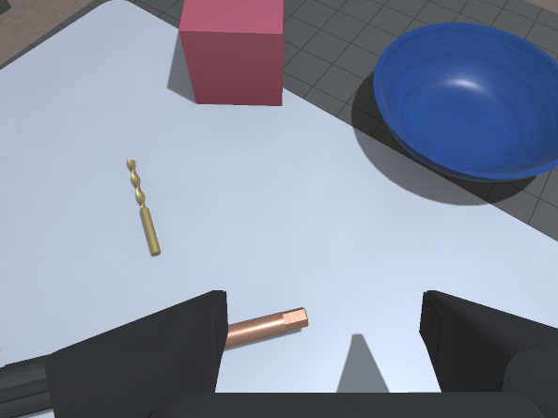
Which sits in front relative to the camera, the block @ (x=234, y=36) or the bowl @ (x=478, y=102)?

the block

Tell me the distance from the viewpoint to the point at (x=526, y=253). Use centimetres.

21.3 centimetres

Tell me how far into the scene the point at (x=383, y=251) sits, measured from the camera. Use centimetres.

21.4 centimetres

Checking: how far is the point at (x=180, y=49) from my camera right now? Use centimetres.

28.5 centimetres

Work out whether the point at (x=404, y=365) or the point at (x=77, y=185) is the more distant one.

the point at (x=77, y=185)

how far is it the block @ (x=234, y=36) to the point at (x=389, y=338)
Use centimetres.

16.3 centimetres

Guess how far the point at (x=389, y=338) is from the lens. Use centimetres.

19.2 centimetres

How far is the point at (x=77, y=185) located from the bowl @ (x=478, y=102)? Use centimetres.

23.2 centimetres

